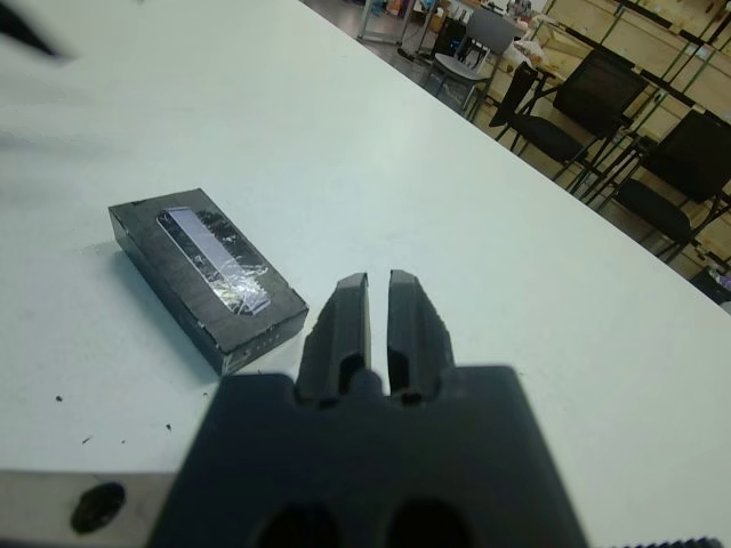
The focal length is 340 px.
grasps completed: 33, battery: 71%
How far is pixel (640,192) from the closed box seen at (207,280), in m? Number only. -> 2.395
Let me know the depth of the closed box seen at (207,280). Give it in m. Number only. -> 0.181
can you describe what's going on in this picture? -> a gripper with two dark fingers is pointed over a white table, with a flat black box that has clear tape on top sitting to its left. a few chairs stand in the background past the edge of the table, and the whole view is tilted.
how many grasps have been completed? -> 33 grasps
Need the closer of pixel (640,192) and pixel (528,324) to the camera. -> pixel (528,324)
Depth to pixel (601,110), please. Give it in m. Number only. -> 2.065
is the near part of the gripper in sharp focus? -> no, it's blurry
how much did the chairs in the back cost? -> can't tell from the photo
